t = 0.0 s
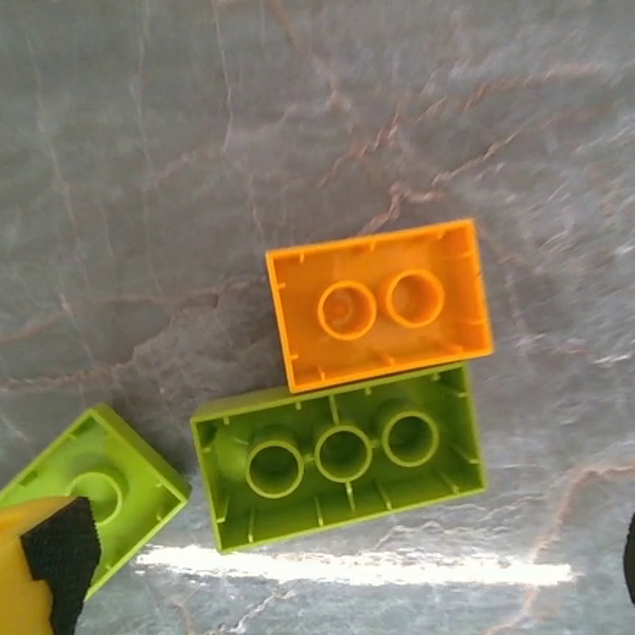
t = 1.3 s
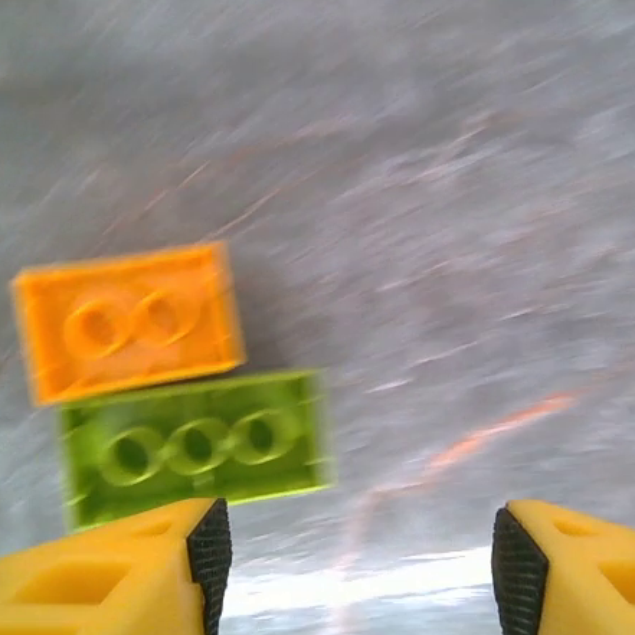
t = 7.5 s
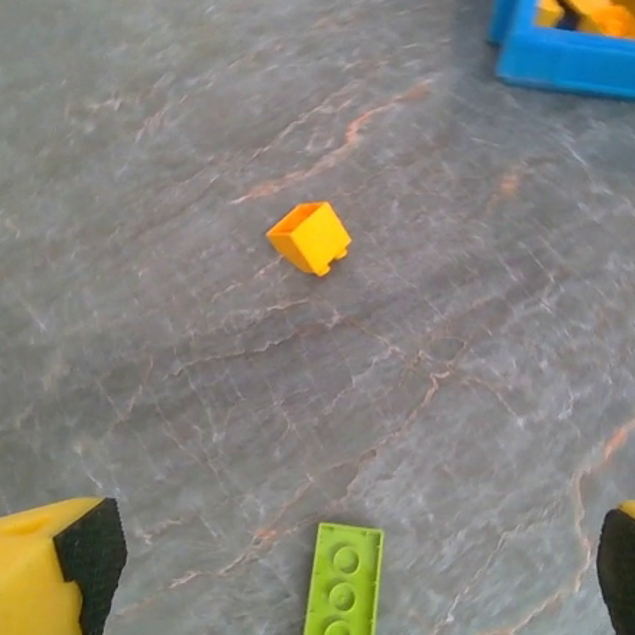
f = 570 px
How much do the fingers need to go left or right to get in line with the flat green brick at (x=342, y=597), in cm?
0.9 cm left
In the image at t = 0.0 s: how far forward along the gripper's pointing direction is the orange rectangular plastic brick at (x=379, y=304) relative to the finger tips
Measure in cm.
5.1 cm
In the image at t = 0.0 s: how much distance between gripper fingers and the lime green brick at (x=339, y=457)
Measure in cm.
4.1 cm
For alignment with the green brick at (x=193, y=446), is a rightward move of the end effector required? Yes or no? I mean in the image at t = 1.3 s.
No
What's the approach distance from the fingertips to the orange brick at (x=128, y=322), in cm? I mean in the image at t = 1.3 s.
5.6 cm
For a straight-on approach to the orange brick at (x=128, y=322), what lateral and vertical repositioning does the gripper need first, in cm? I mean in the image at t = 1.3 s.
5.8 cm left and 0.9 cm up
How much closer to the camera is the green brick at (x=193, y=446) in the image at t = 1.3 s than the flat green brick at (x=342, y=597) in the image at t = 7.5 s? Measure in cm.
11.8 cm
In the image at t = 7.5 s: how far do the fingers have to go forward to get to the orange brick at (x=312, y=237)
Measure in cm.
24.3 cm
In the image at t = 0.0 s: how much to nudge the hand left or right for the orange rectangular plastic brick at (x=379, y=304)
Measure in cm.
0.4 cm right
